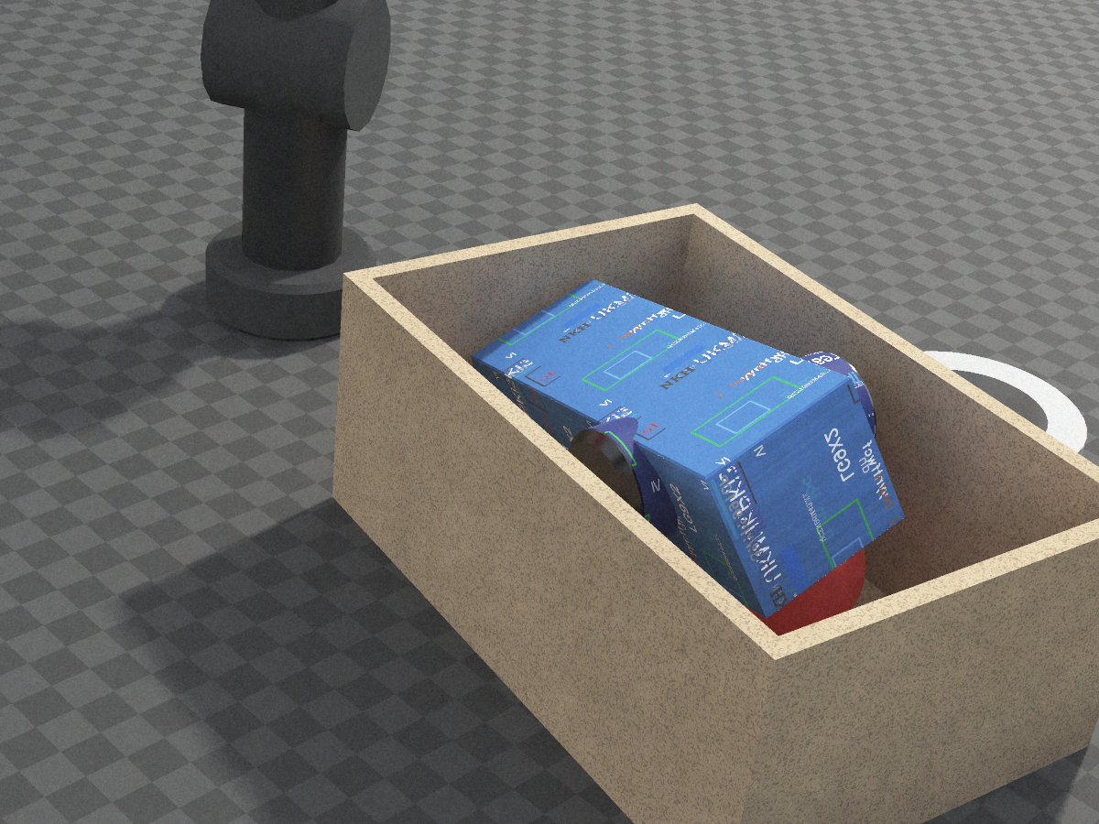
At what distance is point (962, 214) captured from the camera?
1227 millimetres

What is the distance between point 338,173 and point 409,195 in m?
0.197

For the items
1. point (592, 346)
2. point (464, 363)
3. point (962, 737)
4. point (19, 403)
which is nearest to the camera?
point (962, 737)

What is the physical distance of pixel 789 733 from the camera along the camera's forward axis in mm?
623

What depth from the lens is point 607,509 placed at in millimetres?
661

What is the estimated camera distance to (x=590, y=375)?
2.570 ft

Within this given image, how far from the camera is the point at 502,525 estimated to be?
0.729m

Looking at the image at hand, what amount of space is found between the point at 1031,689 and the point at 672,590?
16.8 centimetres

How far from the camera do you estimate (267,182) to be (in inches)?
37.63

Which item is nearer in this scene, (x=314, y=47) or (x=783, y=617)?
(x=783, y=617)

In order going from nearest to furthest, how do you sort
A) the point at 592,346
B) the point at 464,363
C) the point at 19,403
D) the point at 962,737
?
the point at 962,737
the point at 464,363
the point at 592,346
the point at 19,403

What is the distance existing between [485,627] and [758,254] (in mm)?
232

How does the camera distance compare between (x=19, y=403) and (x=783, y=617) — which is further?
(x=19, y=403)

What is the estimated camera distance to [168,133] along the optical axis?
1.208 m

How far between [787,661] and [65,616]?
329mm

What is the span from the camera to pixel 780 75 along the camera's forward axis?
56.12 inches

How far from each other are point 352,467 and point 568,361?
11.5cm

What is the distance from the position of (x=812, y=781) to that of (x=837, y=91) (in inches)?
33.94

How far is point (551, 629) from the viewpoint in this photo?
0.714 meters

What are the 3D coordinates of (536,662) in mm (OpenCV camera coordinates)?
(-5, 101, 731)

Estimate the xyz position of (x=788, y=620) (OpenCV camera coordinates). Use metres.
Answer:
(0.102, 0.088, 0.766)

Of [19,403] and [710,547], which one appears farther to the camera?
[19,403]

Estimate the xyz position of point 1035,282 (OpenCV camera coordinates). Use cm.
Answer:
(30.9, -8.2, 114.7)
